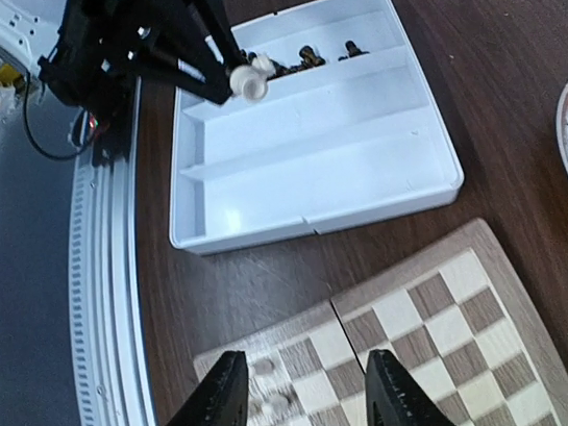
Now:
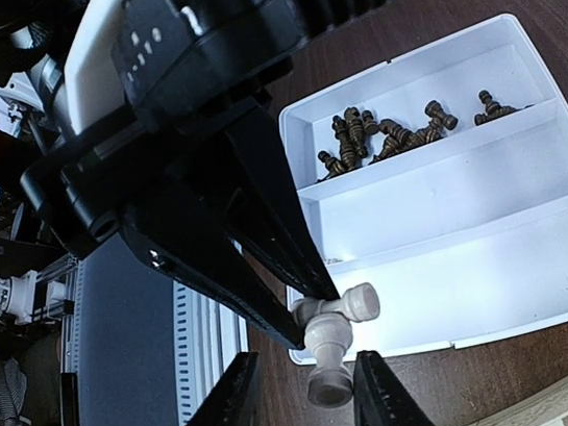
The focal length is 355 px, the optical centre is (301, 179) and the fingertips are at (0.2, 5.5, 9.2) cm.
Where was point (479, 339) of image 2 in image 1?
[331, 217]
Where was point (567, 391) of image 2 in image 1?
[410, 266]
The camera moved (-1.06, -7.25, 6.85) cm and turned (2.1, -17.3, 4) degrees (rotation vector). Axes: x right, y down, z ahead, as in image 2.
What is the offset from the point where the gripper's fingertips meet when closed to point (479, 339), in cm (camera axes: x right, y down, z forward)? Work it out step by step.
Same point in image 1: (331, 217)
Lens distortion: too large to triangulate
Depth: about 19.8 cm
Right of the camera: about 11.8 cm
Down from the camera: about 10.6 cm
Offset = (right, down, depth) - fingertips = (11.8, 10.6, 19.8) - (0.2, 5.5, 9.2) = (11.6, 5.1, 10.6) cm
Between the fingers? no
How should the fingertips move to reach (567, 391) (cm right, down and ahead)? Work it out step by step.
Same point in image 1: (410, 266)
Lens distortion: too large to triangulate
Depth: about 15.9 cm
Right of the camera: about 17.7 cm
Down from the camera: about 14.1 cm
Offset = (right, down, depth) - fingertips = (17.7, 14.1, 15.9) - (0.2, 5.5, 9.2) = (17.5, 8.6, 6.7) cm
Between the fingers? no
